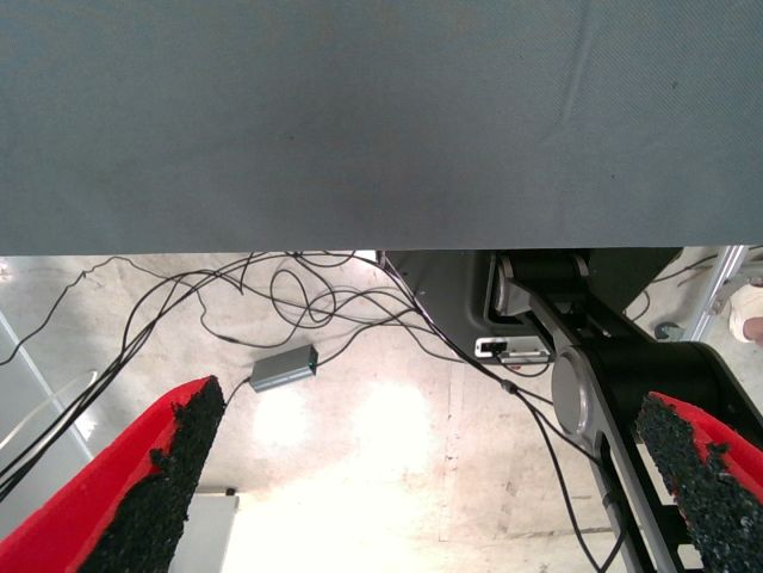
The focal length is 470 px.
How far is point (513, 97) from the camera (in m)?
0.20
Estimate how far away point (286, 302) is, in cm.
136.2
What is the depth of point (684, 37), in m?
0.19
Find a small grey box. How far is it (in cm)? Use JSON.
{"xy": [295, 364], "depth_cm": 141.5}
